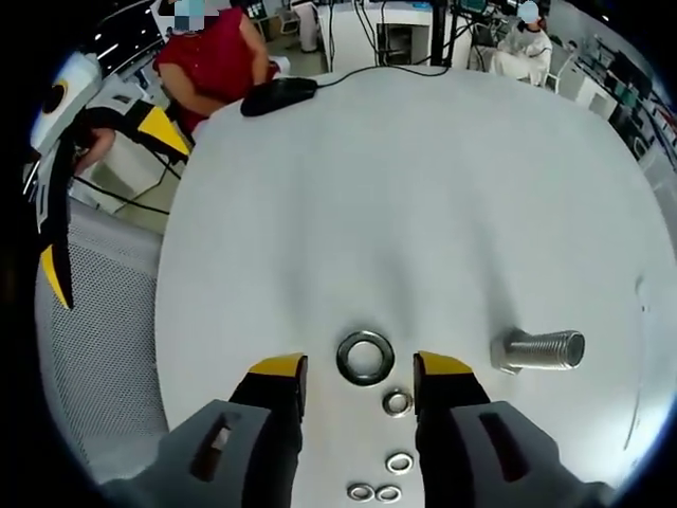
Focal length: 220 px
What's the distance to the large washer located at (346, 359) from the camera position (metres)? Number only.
0.131
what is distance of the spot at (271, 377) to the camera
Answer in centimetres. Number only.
7.7
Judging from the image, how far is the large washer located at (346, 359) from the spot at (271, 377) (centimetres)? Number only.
6.3
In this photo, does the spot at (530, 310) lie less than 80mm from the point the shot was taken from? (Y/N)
N
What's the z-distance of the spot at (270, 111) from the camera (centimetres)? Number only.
24.5
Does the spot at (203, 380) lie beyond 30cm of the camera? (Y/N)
N
